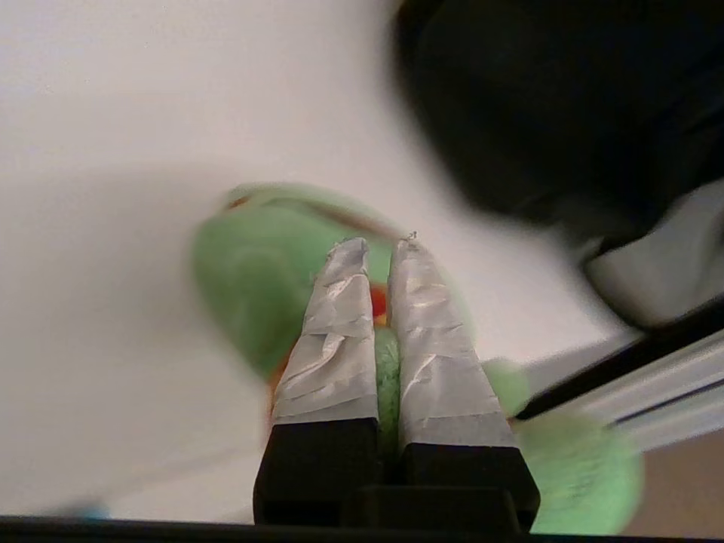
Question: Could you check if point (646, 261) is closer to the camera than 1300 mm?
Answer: Yes.

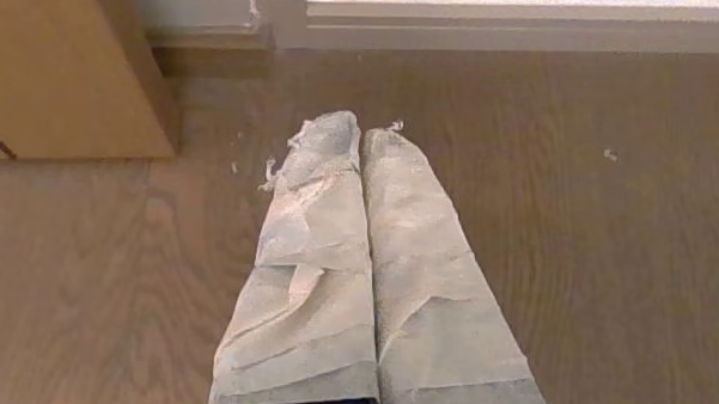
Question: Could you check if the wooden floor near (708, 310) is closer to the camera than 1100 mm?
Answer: Yes.

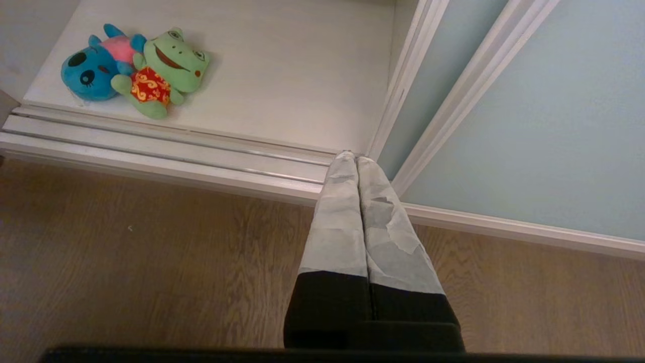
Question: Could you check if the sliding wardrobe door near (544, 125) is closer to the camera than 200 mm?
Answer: No.

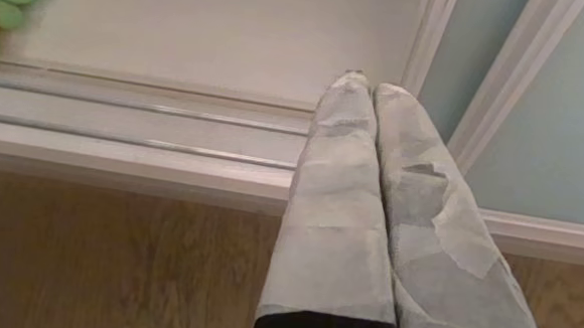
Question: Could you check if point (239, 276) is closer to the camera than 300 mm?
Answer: No.

